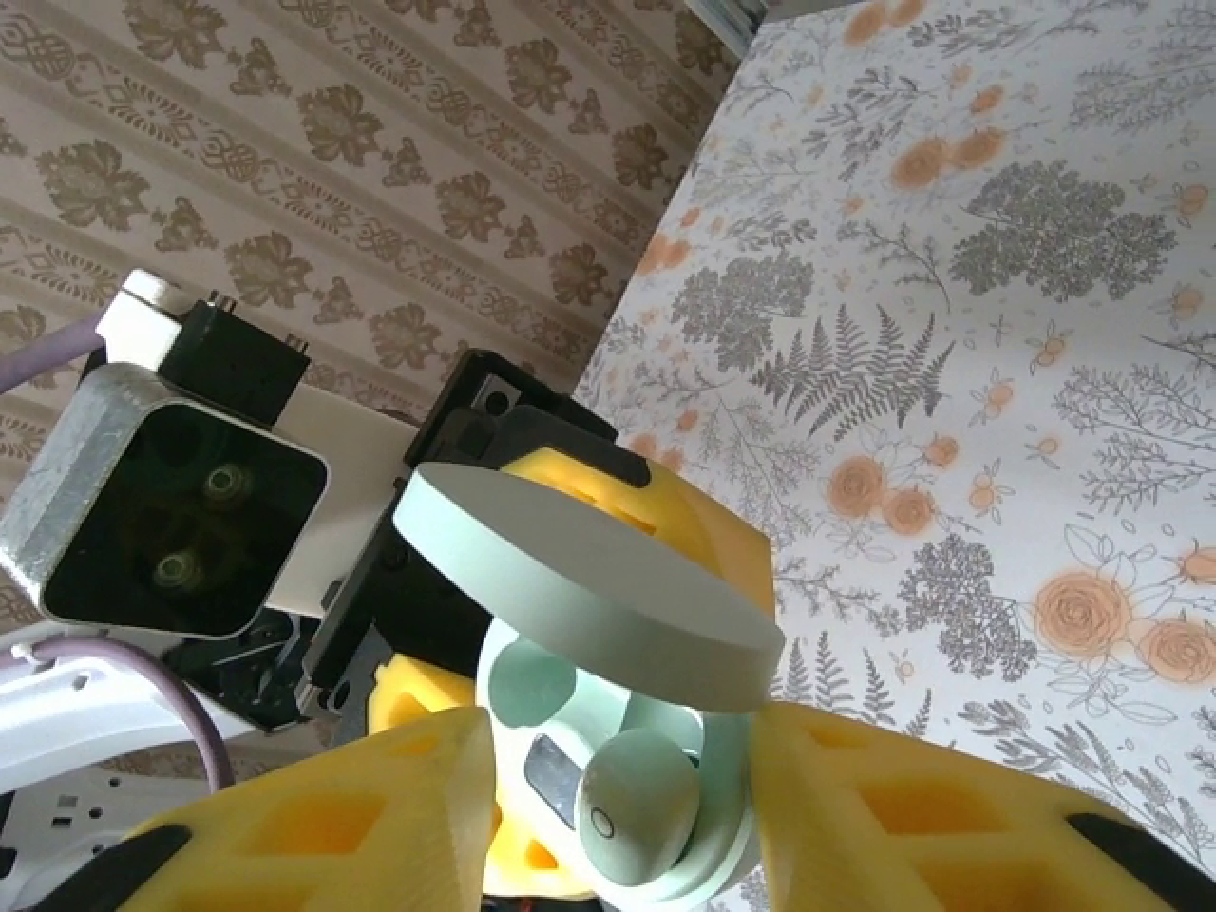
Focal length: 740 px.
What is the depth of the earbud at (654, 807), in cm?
9.1
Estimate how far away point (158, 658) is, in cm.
26.4
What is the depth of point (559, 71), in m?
0.722
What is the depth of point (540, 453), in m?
0.132
